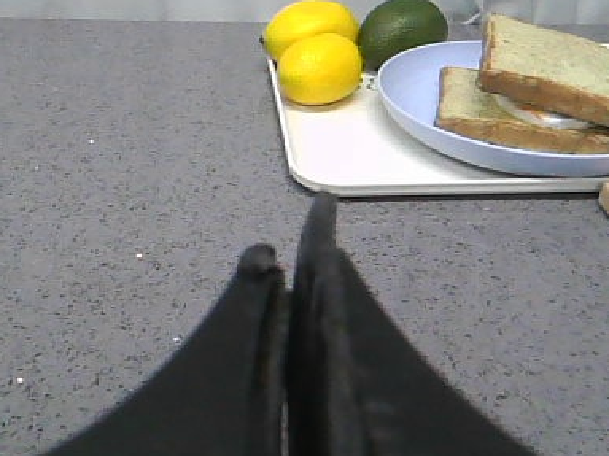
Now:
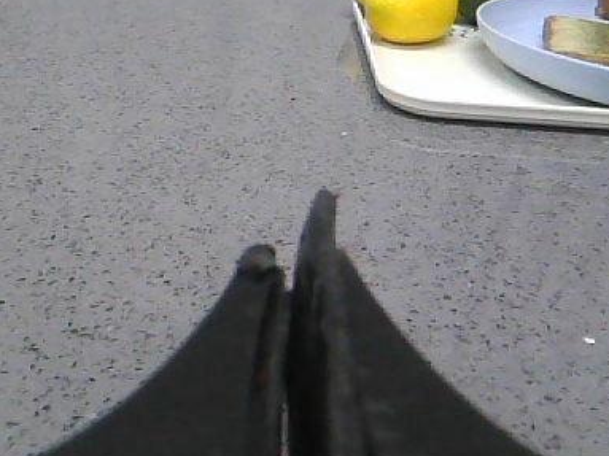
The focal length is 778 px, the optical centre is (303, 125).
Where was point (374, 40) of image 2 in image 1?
[287, 105]
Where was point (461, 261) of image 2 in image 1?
hidden
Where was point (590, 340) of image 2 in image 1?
hidden
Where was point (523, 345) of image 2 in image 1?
hidden
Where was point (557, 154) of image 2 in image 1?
[443, 229]
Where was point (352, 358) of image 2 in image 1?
on the gripper
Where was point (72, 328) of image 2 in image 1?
out of view
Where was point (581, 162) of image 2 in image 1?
[463, 236]
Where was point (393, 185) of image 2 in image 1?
hidden
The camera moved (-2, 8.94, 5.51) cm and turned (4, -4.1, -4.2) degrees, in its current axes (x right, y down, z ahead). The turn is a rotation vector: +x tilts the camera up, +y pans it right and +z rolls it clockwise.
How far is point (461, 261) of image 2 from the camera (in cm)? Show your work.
Match in image 1: hidden, so can't triangulate
Estimated depth ≈ 30.5 cm
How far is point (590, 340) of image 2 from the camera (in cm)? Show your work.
Match in image 1: hidden, so can't triangulate
Estimated depth ≈ 26.7 cm
